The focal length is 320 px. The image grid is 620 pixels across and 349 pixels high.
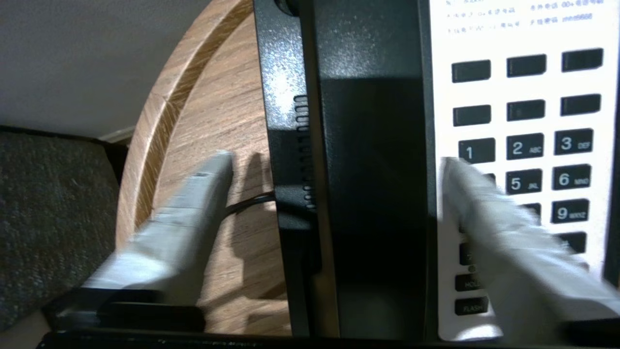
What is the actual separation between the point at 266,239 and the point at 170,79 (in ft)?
0.359

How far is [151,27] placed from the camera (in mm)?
371

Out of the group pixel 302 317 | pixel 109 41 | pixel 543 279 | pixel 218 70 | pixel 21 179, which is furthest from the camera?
pixel 21 179

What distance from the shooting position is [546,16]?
12.6 centimetres

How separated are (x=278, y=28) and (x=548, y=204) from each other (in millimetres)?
139

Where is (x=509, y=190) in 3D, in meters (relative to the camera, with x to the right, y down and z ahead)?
(0.084, 0.005, 0.136)

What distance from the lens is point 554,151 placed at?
0.133m

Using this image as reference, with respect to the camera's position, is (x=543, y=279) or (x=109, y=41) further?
(x=109, y=41)

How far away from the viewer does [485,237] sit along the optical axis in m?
0.093

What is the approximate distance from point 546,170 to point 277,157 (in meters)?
0.116

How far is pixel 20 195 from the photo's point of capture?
1.435 ft

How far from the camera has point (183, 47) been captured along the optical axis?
18.2cm

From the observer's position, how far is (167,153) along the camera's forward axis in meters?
0.184

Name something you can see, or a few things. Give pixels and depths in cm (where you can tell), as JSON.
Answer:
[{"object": "glossy black phone handset", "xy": [372, 169]}, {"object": "keys", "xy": [528, 145], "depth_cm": 13.3}]

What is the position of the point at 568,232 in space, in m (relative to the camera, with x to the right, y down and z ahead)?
(0.111, 0.024, 0.138)

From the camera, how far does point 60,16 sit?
29.1cm

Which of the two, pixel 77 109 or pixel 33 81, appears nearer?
pixel 33 81

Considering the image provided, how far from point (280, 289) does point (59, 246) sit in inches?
18.54
